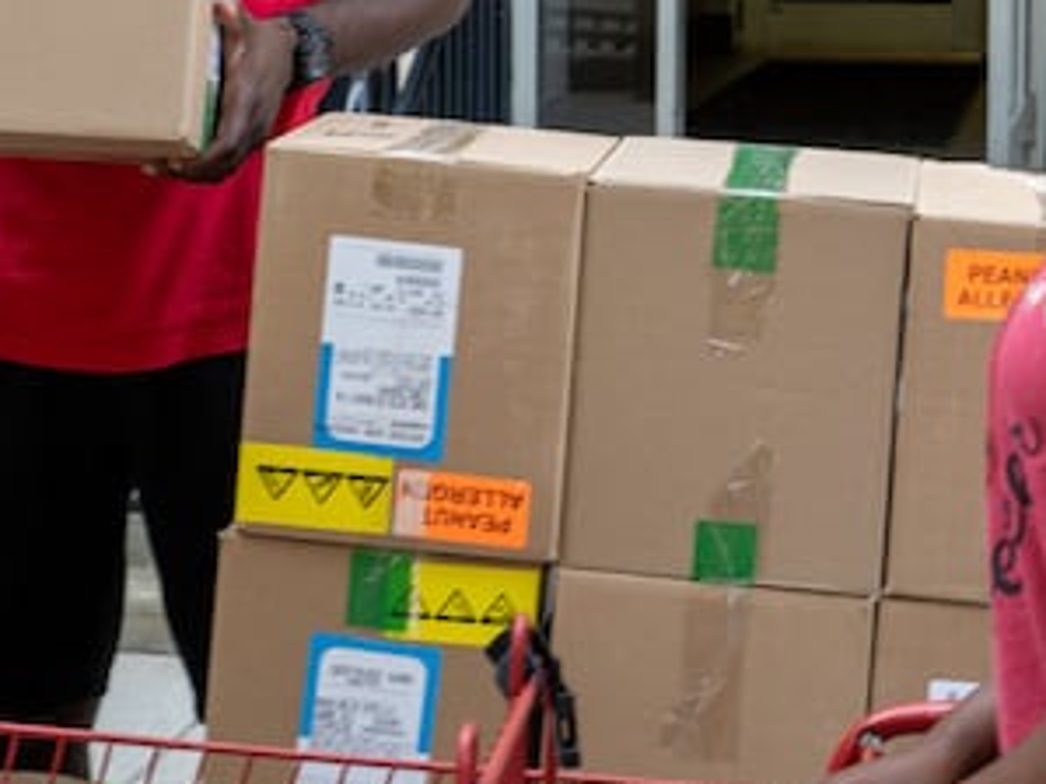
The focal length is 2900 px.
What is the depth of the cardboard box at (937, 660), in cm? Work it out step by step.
Edge pixels: (872, 653), (990, 653)
Physical size: about 9.9 cm
Size in the image = 990 - 872 = 118 px
Distance from the camera = focal length * physical size / size in the image = 2900 * 9.9 / 118 = 243.3 cm
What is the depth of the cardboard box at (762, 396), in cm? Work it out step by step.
Edge pixels: (756, 145), (719, 585)
Physical size: about 37.0 cm
Size in the image = sqrt((756 - 719)^2 + (585 - 145)^2) = 442 px
Distance from the camera = focal length * physical size / size in the image = 2900 * 37.0 / 442 = 242.8 cm
